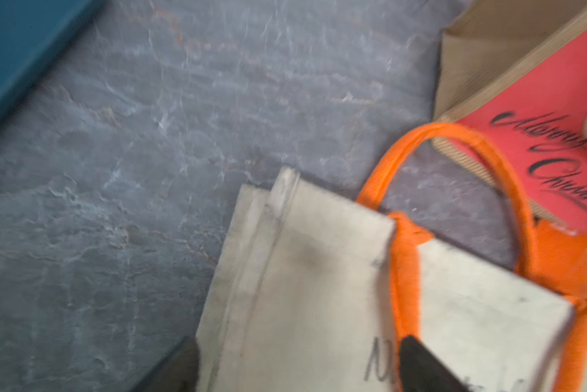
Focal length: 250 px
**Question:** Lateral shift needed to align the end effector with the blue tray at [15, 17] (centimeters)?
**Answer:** 15.3 centimeters left

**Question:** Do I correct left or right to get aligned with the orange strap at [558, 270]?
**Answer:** Right

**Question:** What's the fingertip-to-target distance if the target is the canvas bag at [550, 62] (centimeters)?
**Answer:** Approximately 24.4 centimeters

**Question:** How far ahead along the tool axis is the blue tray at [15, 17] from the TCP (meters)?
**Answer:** Approximately 0.100 meters

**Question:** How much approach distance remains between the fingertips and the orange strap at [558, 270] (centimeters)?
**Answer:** Approximately 11.7 centimeters

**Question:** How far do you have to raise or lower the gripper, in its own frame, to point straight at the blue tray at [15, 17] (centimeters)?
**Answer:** 11.0 centimeters up

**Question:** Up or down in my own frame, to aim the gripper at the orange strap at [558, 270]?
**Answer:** Down

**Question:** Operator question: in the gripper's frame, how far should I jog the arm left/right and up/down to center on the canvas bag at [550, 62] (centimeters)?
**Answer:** 17.9 centimeters right, 9.0 centimeters up

